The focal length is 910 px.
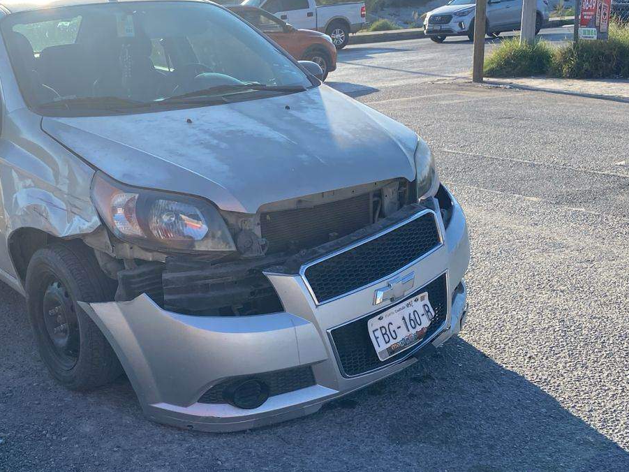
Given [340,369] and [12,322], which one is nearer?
[340,369]

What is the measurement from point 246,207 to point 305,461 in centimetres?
100

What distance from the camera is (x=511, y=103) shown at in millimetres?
13466

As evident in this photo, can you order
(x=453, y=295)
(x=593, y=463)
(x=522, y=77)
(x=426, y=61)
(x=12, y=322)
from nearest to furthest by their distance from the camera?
1. (x=593, y=463)
2. (x=453, y=295)
3. (x=12, y=322)
4. (x=522, y=77)
5. (x=426, y=61)

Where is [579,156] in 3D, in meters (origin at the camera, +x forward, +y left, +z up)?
(9.20, -2.60, 0.78)

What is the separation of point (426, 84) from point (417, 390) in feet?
43.4

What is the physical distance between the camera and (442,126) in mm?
11569

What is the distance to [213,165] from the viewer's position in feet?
11.9

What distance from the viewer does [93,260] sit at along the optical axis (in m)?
3.79

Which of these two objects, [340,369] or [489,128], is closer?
[340,369]

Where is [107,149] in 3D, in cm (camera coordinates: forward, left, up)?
(375, 86, 36)

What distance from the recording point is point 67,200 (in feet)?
12.4

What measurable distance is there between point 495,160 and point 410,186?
5.42 meters

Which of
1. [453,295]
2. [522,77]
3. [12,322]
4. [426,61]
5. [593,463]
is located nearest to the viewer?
[593,463]

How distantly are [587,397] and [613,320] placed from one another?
98 centimetres

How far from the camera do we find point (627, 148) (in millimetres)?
9541

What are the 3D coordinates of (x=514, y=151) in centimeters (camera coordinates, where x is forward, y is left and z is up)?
(961, -206, 87)

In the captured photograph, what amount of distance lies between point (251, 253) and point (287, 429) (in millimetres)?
775

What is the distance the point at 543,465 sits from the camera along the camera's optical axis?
3422 mm

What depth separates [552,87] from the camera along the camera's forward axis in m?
15.2

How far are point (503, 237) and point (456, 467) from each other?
10.7ft

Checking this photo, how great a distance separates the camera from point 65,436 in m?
3.72

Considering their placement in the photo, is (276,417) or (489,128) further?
(489,128)
